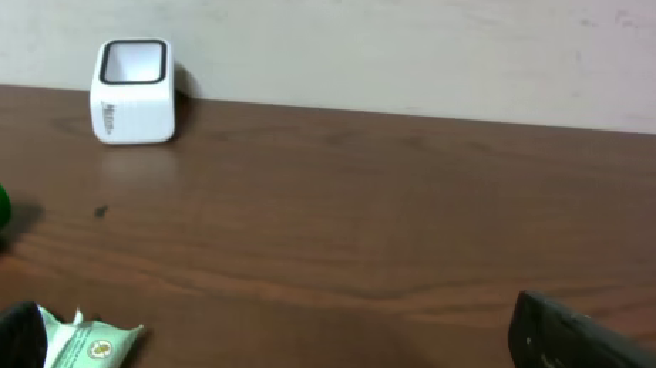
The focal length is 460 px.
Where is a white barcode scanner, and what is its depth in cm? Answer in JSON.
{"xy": [133, 90], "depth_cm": 48.8}
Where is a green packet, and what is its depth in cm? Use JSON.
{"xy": [88, 345], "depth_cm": 25.5}
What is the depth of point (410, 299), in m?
0.327
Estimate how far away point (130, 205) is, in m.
0.416
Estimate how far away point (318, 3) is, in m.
0.553
